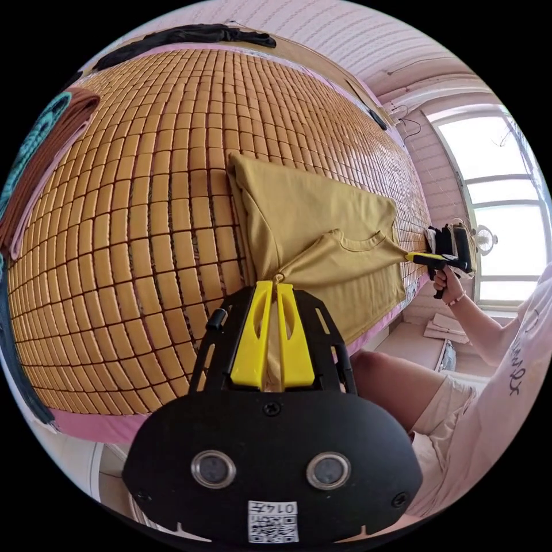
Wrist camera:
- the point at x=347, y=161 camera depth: 14.3 inches
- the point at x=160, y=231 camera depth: 6.5 inches
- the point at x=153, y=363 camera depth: 6.2 inches
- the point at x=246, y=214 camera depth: 8.3 inches
